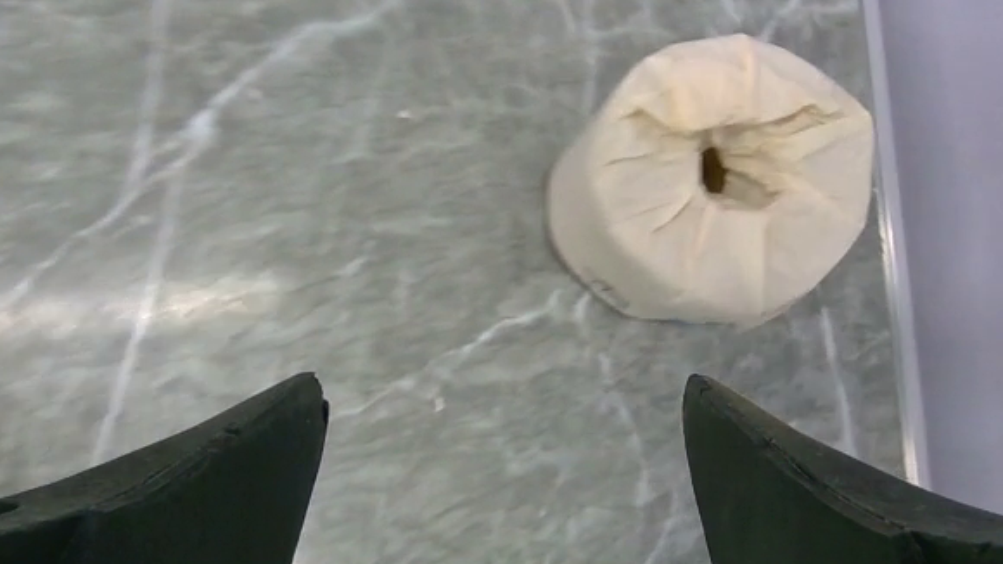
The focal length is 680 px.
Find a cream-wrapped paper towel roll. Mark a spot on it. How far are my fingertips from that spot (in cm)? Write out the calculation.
Where the fingertips would meet: pixel (500, 391), depth ≈ 14.9 cm
Cream-wrapped paper towel roll: pixel (756, 189), depth ≈ 27.3 cm
Forward = object depth - fingertip depth = 27.3 - 14.9 = 12.4 cm
Right of the fingertips ≈ 9.9 cm
Down from the fingertips ≈ -6.6 cm
Straight-line distance = √(forward² + right² + down²) = √(12.4² + 9.9² + (-6.6)²) = 17.2 cm
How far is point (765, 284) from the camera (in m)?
0.260
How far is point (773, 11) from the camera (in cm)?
38.5
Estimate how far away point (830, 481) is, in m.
0.086
